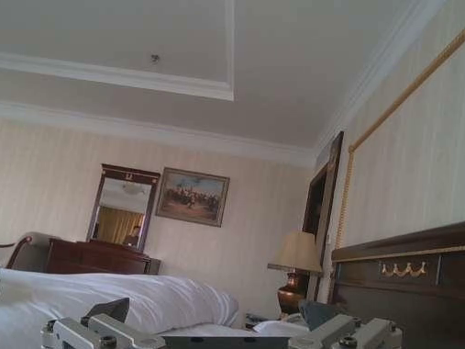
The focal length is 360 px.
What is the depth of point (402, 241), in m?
1.43
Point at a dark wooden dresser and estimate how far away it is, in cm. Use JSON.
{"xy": [102, 260], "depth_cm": 382.3}
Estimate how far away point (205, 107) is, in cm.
368.9
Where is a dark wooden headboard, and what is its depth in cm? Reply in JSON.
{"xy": [422, 304], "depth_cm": 123.2}
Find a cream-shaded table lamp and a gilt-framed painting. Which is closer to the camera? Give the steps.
Cream-shaded table lamp: at (295, 266), depth ≈ 269.9 cm
Gilt-framed painting: at (191, 195), depth ≈ 429.8 cm
Comparison: 269.9 < 429.8
Closer to the camera: cream-shaded table lamp
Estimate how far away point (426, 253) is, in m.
1.24
